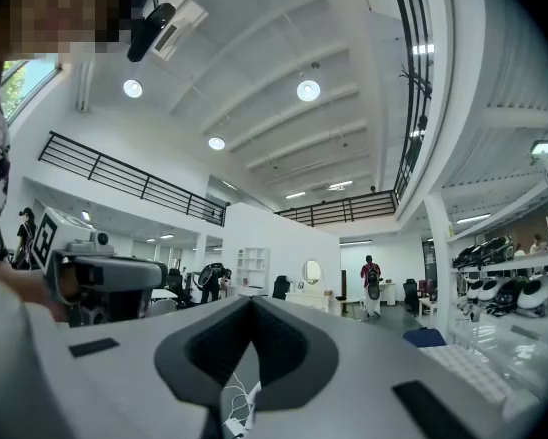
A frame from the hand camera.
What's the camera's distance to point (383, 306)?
Approximately 4.08 m.
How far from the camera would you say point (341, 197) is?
Approximately 9.05 m.
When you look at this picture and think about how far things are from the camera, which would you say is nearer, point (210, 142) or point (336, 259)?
Point (336, 259).
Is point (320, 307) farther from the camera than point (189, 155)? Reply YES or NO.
NO.
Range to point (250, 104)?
Approximately 4.41 m.
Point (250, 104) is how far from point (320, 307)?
Approximately 6.29 m.
